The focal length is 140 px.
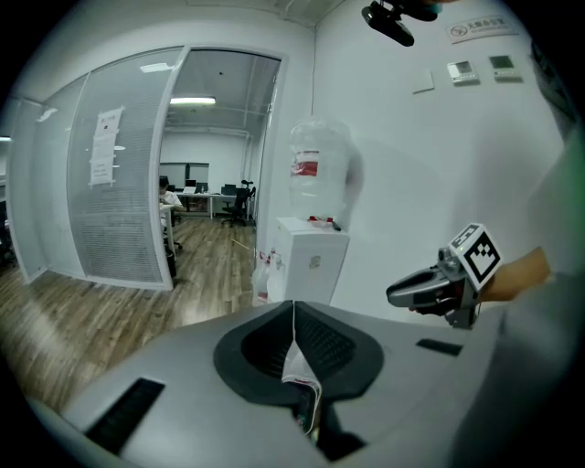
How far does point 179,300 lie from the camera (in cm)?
100.2

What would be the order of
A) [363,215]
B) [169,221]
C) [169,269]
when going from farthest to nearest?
[169,221] > [169,269] > [363,215]

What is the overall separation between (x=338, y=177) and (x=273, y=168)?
0.711 m

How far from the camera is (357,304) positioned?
0.547 m

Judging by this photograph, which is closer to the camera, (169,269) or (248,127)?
(169,269)

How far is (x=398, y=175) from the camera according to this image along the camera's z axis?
0.386 metres

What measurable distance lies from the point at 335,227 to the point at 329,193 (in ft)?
0.529

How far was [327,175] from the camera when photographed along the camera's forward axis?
0.510 meters

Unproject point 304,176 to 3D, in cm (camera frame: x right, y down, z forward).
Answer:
(5.3, -22.6, 52.5)

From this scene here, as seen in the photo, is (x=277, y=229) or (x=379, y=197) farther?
(x=277, y=229)

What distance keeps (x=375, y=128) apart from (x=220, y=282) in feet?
5.804

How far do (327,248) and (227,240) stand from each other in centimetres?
242.2

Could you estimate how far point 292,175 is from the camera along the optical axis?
577mm

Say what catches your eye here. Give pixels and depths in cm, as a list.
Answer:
- white dispenser (310, 265): 57.9 cm

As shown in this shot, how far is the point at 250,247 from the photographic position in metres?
2.421

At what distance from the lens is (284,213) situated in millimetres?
1005

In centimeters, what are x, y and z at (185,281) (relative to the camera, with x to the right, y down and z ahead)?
(-117.4, 52.7, 126.2)

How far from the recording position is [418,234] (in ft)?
1.110
